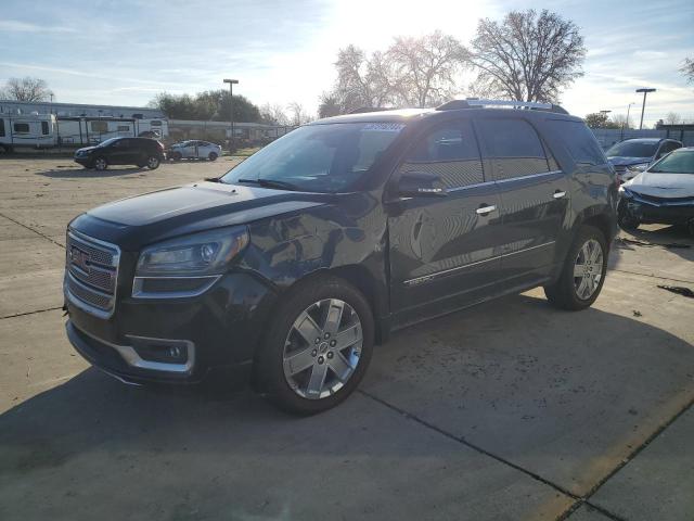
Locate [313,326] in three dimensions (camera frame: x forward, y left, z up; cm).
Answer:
(322, 19, -38)

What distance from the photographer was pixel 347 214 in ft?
11.0

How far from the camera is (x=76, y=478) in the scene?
2748mm

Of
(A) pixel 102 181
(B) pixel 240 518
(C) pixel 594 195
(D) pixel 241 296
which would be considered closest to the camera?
(B) pixel 240 518

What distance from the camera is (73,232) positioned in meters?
3.42

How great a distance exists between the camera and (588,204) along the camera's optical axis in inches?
202

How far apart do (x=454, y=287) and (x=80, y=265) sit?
2.48m

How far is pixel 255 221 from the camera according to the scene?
3.02 metres

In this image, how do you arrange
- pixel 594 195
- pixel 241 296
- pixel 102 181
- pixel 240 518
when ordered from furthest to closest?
1. pixel 102 181
2. pixel 594 195
3. pixel 241 296
4. pixel 240 518

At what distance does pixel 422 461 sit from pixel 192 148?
39.0 metres

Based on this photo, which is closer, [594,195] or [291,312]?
[291,312]

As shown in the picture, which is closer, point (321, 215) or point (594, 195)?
point (321, 215)

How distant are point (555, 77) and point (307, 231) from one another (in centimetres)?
5133

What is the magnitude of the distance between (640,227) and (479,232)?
8345mm

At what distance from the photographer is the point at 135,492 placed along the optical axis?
2641 mm

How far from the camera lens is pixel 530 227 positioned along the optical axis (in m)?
4.59

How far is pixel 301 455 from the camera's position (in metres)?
2.95

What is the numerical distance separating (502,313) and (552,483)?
270 cm

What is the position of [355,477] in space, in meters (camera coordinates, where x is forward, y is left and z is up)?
(2.75, -0.04, -1.07)

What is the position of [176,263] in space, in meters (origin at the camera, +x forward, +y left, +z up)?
(2.88, 0.89, -0.01)

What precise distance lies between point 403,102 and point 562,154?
51643 millimetres

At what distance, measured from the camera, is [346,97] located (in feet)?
186
